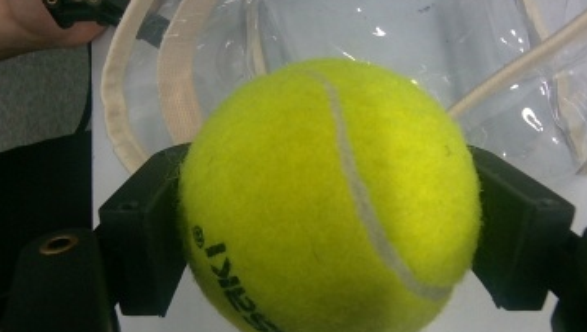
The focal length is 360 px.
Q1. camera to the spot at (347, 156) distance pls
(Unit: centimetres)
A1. 6.4 cm or so.

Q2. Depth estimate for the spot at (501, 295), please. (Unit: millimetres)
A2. The camera is 80 mm from the spot at (501, 295).

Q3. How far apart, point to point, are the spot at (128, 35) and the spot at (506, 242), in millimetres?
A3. Roughly 162 mm in a straight line.

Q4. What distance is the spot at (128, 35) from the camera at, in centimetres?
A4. Somewhere near 15.7 cm.

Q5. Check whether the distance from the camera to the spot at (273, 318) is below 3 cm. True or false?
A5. False.

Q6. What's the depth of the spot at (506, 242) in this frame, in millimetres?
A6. About 79 mm from the camera.

